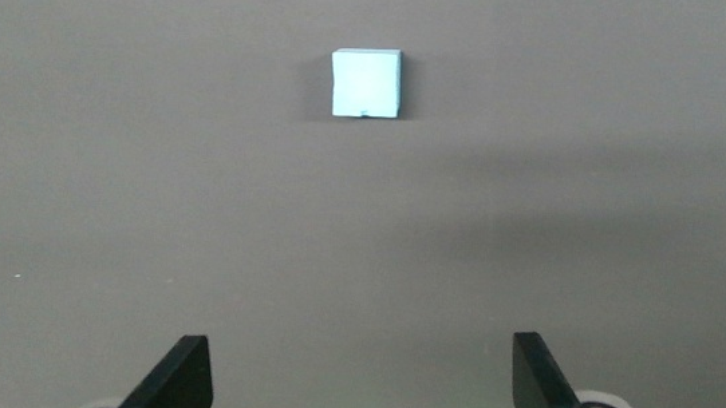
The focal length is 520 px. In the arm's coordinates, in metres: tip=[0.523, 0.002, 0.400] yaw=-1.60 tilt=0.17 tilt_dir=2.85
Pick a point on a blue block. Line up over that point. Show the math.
Blue block: pixel (367, 75)
Going straight down, the gripper lands at: (403, 134)
Offset right in the image ≈ -0.032 m
Offset up in the image ≈ 0.066 m
Image right, in the arm's axes = (cos(yaw), sin(yaw)) = (cos(-1.60), sin(-1.60)) = (-0.029, -1.000)
Image up, in the arm's axes = (-sin(yaw), cos(yaw)) = (1.000, -0.029)
Move = offset right × image right + offset up × image up = -0.032 × (-0.029, -1.000) + 0.066 × (1.000, -0.029) = (0.067, 0.030) m
Goal = tip + move = (0.523, 0.002) + (0.067, 0.030) = (0.590, 0.032) m
Distance to move = √(0.067² + 0.030²) = 0.073 m
Lined up before the move (within 0.02 m)? 0.073 ≥ 0.02, so no
